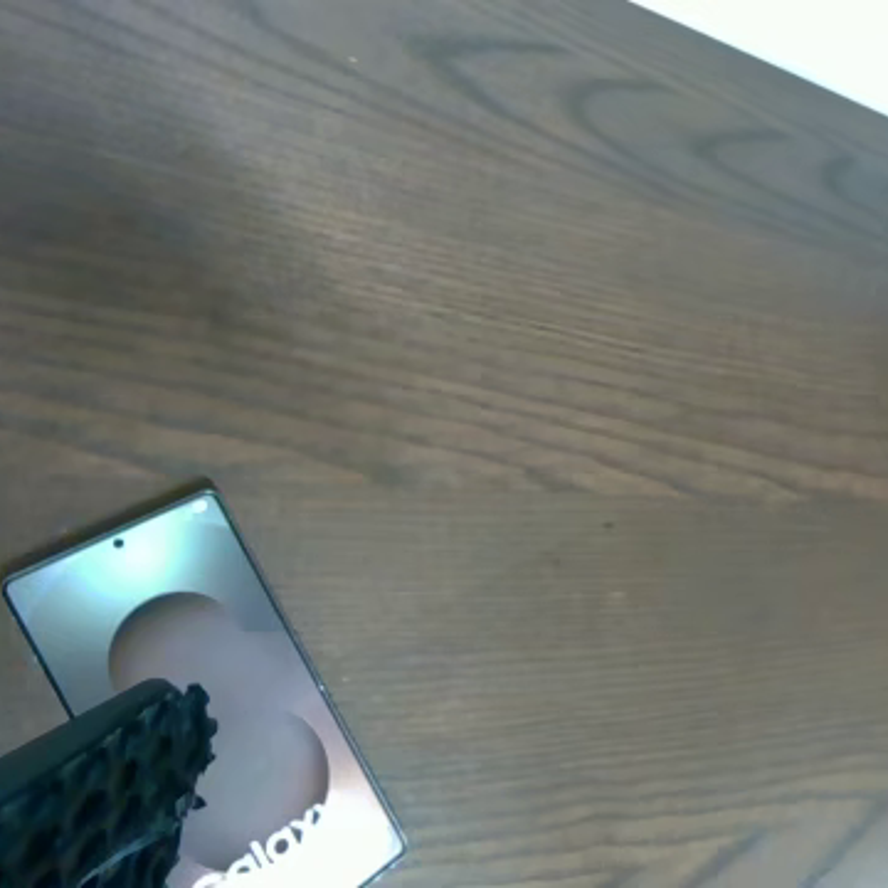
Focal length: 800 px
**Question:** Does the TCP fall short of the phone at column 141, row 603 after 80 mm along its heading?
[a] No [b] Yes
**Answer:** b

**Question:** Does the phone at column 141, row 603 sit on the left-hand side of the gripper in this picture?
[a] Yes [b] No
**Answer:** a

